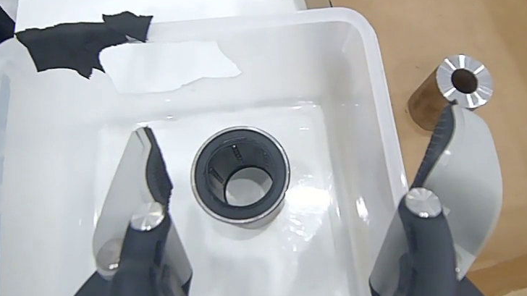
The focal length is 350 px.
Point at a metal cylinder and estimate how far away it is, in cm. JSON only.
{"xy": [460, 80], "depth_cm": 22.5}
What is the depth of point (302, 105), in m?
0.263
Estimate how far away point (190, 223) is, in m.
0.238
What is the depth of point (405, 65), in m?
0.276
